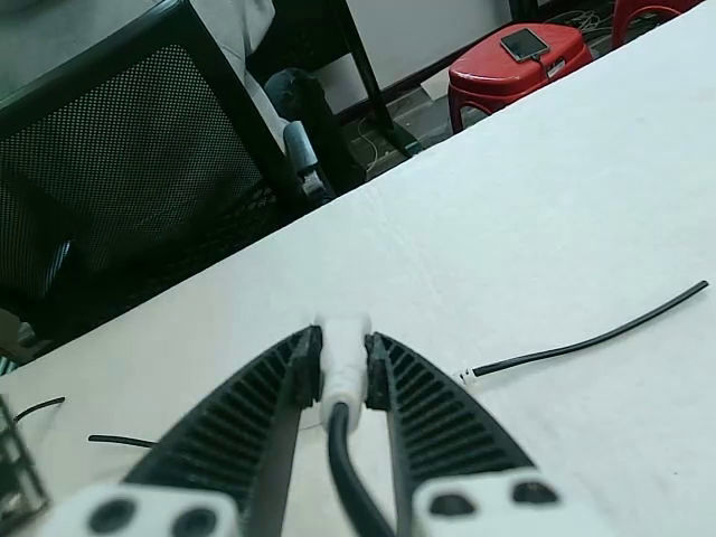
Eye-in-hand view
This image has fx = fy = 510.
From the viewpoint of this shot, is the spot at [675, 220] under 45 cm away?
yes
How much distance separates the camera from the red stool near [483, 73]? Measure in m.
That's 0.800 m.
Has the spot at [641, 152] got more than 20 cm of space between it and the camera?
yes
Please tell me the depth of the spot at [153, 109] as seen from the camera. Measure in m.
It's roughly 0.471 m from the lens.
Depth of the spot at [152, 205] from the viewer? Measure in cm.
Approximately 55.2 cm.
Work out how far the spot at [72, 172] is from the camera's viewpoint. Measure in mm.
Estimated at 492 mm.
